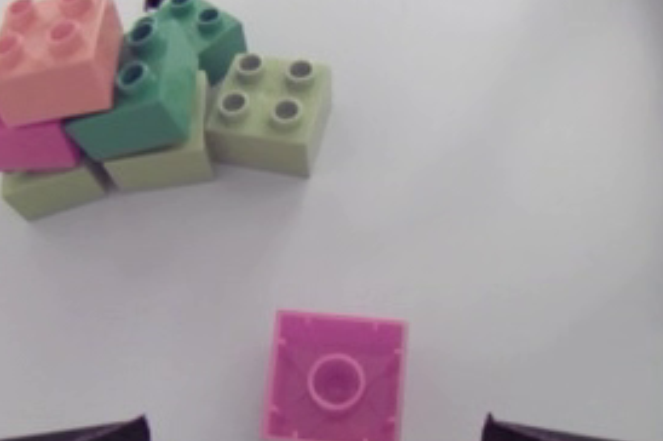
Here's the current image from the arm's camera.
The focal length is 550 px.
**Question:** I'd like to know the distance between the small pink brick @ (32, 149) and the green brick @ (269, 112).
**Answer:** 70 mm

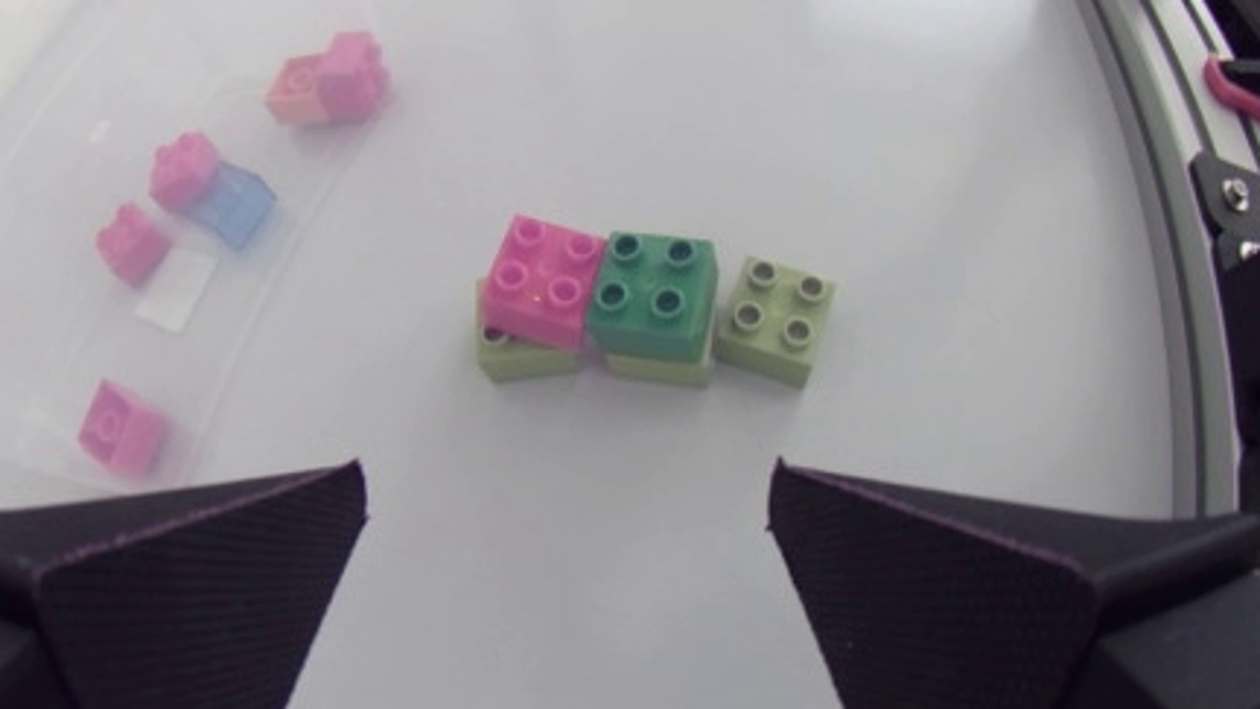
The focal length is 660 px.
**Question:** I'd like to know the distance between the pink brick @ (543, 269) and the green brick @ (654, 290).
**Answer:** 35 mm

